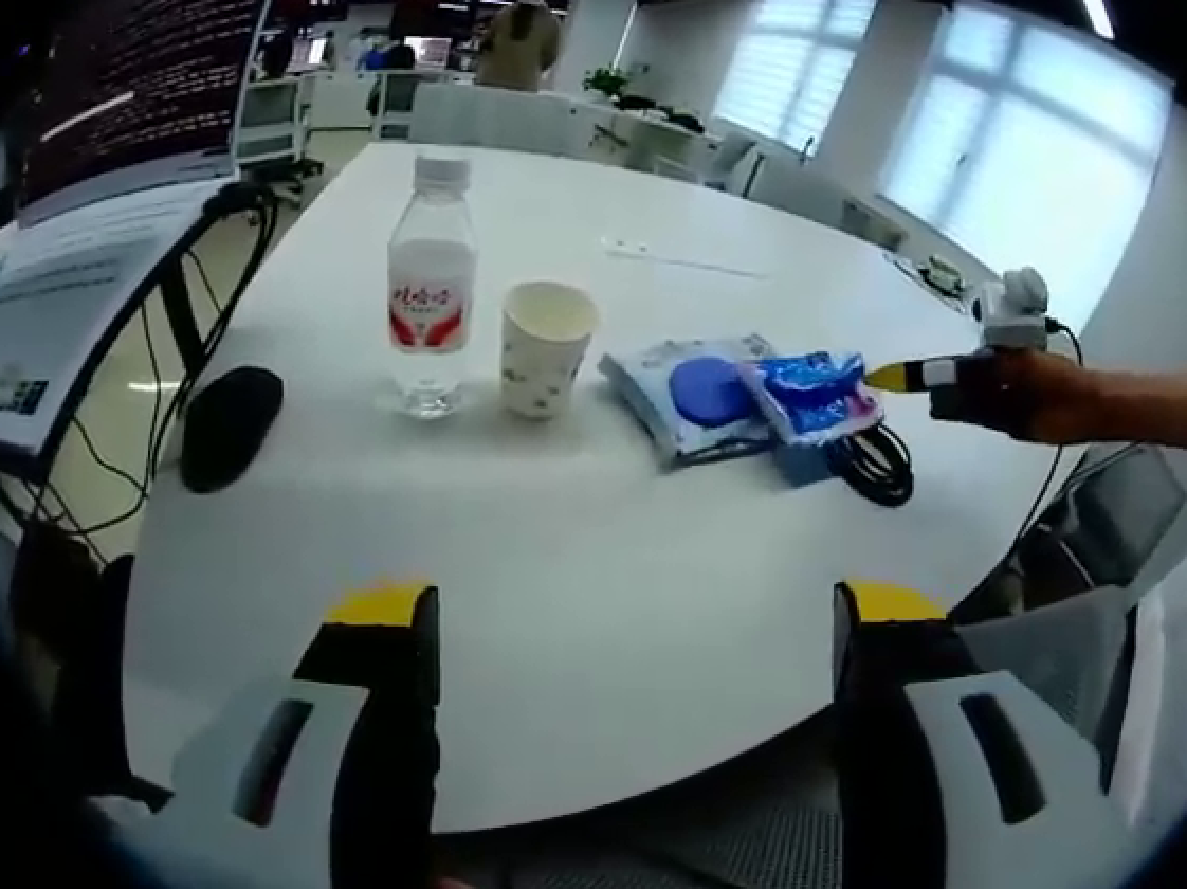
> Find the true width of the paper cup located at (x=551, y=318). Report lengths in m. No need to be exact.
The paper cup located at (x=551, y=318): about 0.05 m.
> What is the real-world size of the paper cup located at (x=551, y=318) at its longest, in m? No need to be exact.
Roughly 0.10 m.
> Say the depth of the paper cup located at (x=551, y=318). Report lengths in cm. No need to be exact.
Depth: 29 cm.
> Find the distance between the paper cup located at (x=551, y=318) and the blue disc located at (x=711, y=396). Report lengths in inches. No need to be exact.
Around 6 in, point to point.
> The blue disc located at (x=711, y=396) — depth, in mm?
Maybe 381 mm.
